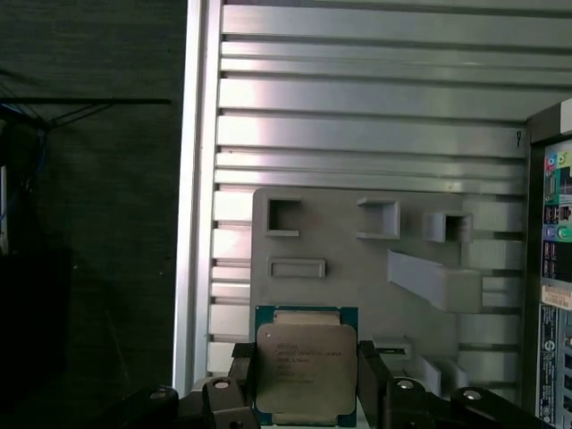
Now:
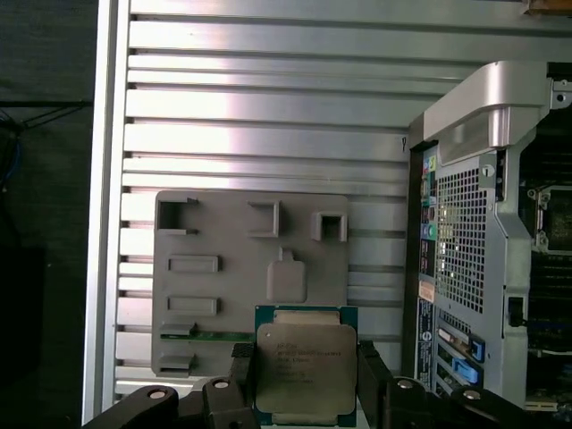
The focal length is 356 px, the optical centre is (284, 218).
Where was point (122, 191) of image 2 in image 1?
[214, 189]
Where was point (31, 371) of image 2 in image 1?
[58, 376]
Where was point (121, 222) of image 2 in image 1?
[214, 222]
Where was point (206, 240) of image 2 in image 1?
[310, 242]
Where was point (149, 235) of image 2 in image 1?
[244, 237]
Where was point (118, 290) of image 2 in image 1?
[210, 297]
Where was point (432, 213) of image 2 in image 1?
[564, 212]
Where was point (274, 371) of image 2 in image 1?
moved
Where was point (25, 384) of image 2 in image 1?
[51, 389]
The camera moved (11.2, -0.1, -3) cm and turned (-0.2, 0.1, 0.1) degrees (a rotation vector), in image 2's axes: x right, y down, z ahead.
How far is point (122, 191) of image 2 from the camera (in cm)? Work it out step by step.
In image 1: (214, 189)
Lens distortion: small
Corrected for the turn = (214, 189) rotated by (0.2, -0.1, -0.1) degrees = (213, 188)
Shift in x = 213 - 122 = 91 px
Pixels from centre = 213 - 284 = -71 px
Depth = (focal length * move right - pixels from centre * move ahead) / shift = (356 * 11.2 - (-71) * (-3)) / 91 = (3987.2 - 213) / 91 = 3774.2 / 91 = 41.5 cm
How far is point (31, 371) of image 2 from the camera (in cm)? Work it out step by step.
In image 1: (58, 376)
Lens distortion: small
Corrected for the turn = (58, 376) rotated by (0.2, -0.1, -0.1) degrees = (58, 375)
Shift in x = 58 - 31 = 27 px
Pixels from centre = 58 - 284 = -226 px
Depth = (focal length * move right - pixels from centre * move ahead) / shift = (356 * 11.2 - (-226) * (-3)) / 27 = (3987.2 - 678) / 27 = 3309.2 / 27 = 122.6 cm
